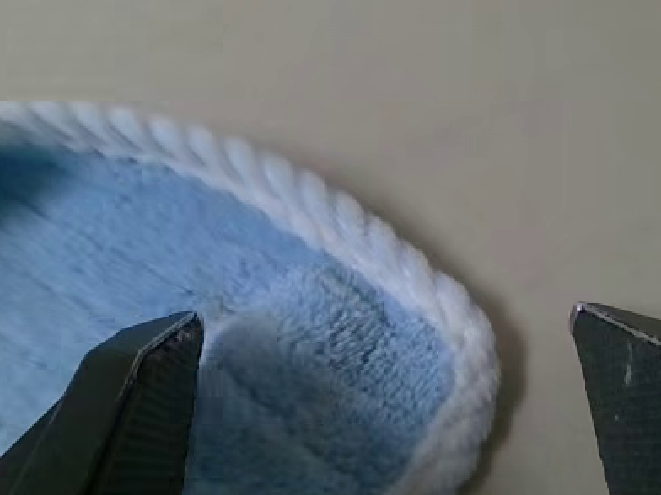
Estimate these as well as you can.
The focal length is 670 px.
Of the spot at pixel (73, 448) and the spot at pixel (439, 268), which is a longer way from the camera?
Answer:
The spot at pixel (439, 268)
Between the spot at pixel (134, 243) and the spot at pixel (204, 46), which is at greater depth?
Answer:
The spot at pixel (204, 46)
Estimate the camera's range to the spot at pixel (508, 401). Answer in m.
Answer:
0.103 metres
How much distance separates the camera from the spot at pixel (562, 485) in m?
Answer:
0.096 metres
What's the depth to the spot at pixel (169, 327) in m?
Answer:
0.088 metres
